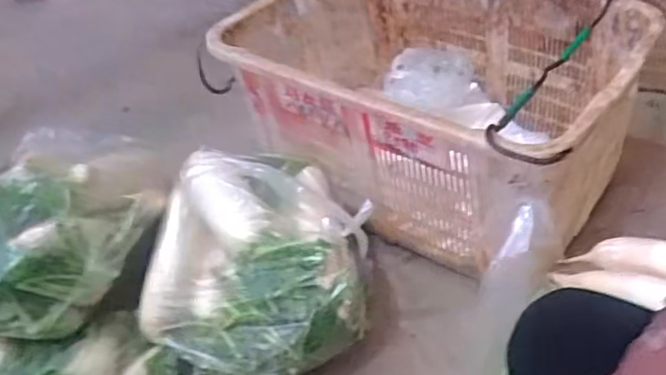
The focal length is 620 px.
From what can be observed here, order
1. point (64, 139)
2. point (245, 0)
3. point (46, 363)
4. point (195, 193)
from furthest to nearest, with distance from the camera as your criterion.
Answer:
point (245, 0)
point (64, 139)
point (195, 193)
point (46, 363)

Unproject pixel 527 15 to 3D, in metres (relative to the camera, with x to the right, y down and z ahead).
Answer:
(0.363, -0.321, 1.100)

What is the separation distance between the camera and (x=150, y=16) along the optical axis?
5.988ft

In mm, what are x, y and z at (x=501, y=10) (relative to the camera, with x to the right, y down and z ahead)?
(320, -338, 1128)

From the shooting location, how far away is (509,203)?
842mm

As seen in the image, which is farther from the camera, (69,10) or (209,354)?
(69,10)

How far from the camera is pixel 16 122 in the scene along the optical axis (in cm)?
146.5

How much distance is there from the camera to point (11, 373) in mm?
853

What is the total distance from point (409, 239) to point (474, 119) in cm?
35.4

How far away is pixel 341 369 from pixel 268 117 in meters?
0.44

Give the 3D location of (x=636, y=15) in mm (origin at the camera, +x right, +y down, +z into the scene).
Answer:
(508, -291, 955)

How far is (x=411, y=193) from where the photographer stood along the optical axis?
0.97 meters

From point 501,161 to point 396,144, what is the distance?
0.19m

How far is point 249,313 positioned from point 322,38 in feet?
2.13

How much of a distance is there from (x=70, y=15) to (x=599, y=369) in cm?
179.9

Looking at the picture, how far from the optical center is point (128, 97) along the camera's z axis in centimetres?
153.6

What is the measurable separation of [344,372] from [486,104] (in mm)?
636

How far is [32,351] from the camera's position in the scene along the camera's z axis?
0.87 m

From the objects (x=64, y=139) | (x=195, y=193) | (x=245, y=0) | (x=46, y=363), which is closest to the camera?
(x=46, y=363)

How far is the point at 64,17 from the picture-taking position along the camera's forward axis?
1.93 meters

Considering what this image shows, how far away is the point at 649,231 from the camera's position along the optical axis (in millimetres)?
1050

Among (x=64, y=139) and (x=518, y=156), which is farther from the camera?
(x=64, y=139)

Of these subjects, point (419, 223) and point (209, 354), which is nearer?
point (209, 354)
